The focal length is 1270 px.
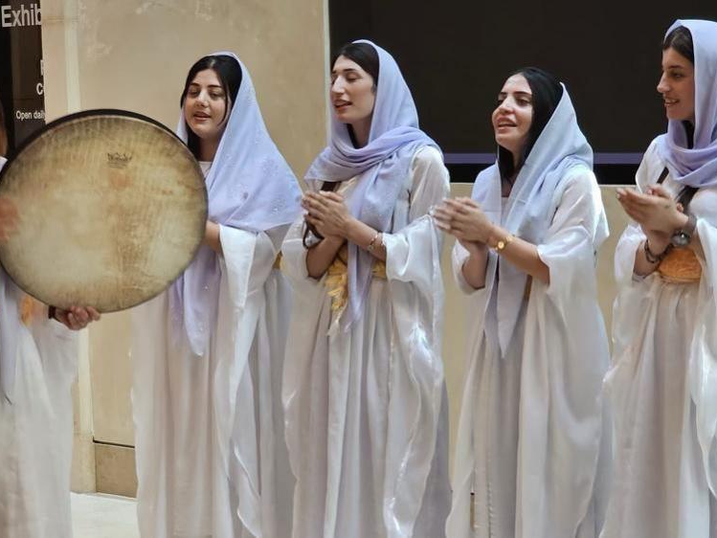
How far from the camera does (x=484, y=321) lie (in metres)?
4.18

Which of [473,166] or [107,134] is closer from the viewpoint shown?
[107,134]

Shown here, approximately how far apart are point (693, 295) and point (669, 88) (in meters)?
0.64

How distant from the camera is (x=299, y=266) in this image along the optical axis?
439 cm

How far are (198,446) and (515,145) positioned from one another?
160 centimetres

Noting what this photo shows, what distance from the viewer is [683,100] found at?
3905 mm

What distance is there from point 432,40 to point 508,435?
2.11 meters

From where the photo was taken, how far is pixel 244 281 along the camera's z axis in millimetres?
4568

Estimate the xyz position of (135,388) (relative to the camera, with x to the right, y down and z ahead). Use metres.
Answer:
(-0.83, 0.44, 4.73)

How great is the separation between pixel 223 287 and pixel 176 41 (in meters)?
1.65

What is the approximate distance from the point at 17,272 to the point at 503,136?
1583 millimetres

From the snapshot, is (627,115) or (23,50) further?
(23,50)

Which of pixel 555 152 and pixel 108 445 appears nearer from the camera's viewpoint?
pixel 555 152

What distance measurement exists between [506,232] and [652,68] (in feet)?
4.72

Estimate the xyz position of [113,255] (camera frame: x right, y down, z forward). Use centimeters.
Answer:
(-71, -4, 369)

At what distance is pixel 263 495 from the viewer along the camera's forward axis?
465 centimetres

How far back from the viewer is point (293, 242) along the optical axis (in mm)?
4419

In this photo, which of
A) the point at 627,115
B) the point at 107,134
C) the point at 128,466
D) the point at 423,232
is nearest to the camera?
the point at 107,134

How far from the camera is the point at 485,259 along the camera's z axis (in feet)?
13.7

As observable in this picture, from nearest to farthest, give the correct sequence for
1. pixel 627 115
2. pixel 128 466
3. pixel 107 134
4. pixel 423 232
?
pixel 107 134 < pixel 423 232 < pixel 627 115 < pixel 128 466

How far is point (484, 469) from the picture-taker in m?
4.14

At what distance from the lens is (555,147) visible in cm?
409

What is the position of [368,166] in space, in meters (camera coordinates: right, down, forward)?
(0.03, -0.35, 4.31)
